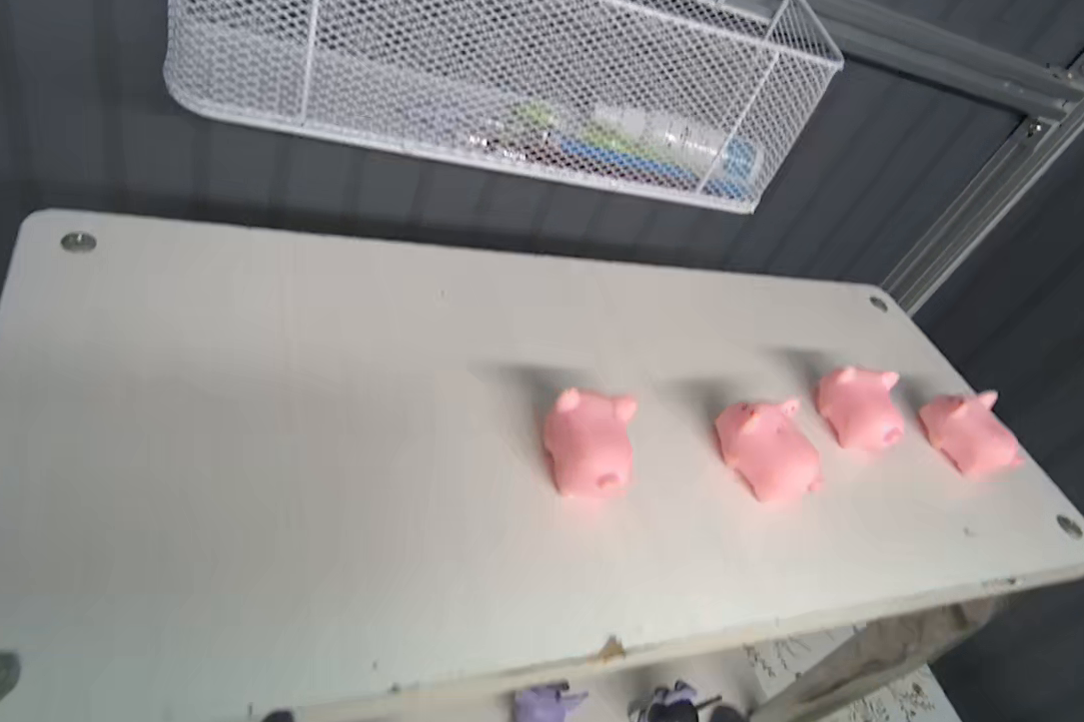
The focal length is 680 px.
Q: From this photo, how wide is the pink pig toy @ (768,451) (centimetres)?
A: Something like 3.3 centimetres.
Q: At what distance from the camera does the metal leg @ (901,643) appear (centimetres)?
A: Its depth is about 42.9 centimetres.
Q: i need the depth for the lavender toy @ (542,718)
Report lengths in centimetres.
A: Close to 45.9 centimetres.
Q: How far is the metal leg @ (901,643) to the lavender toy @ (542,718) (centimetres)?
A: About 23.7 centimetres.
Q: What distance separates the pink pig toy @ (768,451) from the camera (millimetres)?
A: Roughly 285 millimetres from the viewpoint.
